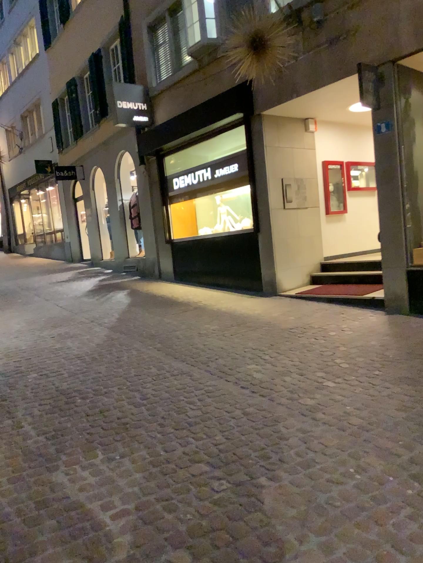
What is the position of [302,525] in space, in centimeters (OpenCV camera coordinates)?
(41, 114, 211)

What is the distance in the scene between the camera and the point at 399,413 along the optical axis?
125 inches

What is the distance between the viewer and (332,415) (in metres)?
3.21

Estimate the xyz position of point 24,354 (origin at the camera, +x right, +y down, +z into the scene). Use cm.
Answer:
(-199, 84, 498)

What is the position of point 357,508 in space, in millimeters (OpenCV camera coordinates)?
(700, 1114, 2225)

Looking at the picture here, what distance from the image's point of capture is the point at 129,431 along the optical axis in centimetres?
312

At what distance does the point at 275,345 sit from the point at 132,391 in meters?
1.70

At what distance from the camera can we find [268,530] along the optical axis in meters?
2.09

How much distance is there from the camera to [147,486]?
96.9 inches

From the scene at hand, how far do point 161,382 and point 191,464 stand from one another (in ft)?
4.57

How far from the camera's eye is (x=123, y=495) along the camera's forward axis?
7.86ft

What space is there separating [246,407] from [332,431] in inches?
26.9

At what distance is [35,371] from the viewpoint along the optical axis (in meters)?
4.40

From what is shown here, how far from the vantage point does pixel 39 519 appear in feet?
7.30

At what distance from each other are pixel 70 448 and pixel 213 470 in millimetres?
953

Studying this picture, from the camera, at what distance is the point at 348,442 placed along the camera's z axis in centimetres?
285
